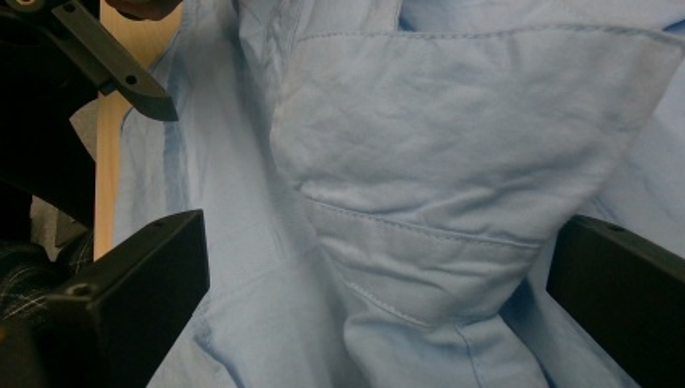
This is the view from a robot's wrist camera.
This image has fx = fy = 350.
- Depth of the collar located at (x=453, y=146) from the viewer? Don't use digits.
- nine centimetres
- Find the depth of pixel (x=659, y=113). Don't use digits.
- thirteen centimetres
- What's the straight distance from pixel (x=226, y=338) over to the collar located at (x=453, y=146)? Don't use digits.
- eleven centimetres
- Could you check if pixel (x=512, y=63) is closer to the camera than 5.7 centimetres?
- no
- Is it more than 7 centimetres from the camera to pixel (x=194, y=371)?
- yes
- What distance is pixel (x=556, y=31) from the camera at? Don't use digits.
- eight centimetres
